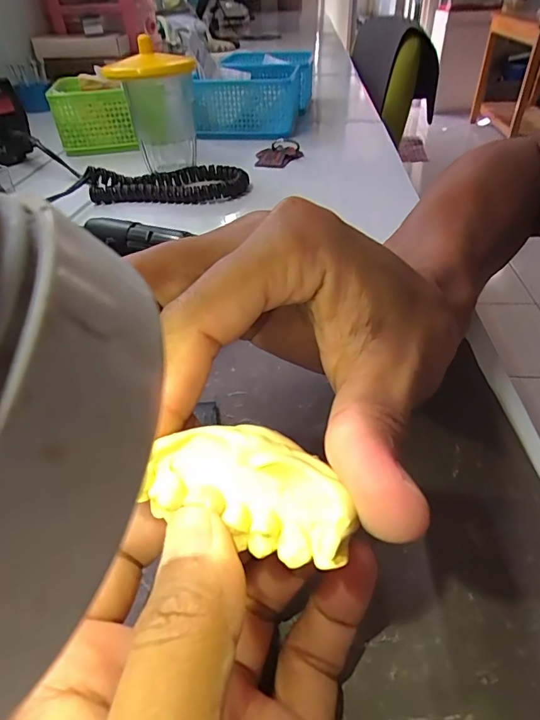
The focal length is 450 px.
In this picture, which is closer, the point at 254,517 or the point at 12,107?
the point at 254,517

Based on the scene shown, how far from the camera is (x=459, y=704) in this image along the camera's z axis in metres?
0.122

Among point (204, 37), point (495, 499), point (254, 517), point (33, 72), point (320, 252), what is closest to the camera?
point (254, 517)

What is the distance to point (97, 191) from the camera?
0.408 meters

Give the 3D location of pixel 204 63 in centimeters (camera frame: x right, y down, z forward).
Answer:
(-8.7, -39.1, 59.4)

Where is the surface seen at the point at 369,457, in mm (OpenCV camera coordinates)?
(20, 19, 90)

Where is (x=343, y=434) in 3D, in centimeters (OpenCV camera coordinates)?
(1.6, 1.6, 9.6)

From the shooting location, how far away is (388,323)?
0.134 metres

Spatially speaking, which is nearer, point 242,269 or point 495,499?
point 242,269

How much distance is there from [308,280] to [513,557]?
117mm

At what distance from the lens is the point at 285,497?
0.337 feet

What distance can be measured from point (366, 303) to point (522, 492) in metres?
0.102

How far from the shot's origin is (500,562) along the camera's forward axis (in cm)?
15.1

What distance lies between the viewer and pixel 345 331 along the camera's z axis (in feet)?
0.431

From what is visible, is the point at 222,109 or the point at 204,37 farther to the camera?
the point at 204,37

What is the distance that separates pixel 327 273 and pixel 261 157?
416 millimetres

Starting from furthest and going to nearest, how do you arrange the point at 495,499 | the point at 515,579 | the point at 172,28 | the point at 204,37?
the point at 204,37
the point at 172,28
the point at 495,499
the point at 515,579

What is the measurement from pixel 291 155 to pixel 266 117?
9.5 cm

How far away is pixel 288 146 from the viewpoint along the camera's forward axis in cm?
50.1

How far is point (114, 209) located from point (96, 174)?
0.034m

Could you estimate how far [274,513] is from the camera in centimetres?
10.2

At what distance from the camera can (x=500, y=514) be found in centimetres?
16.4

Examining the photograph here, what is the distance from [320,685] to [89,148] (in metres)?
0.579
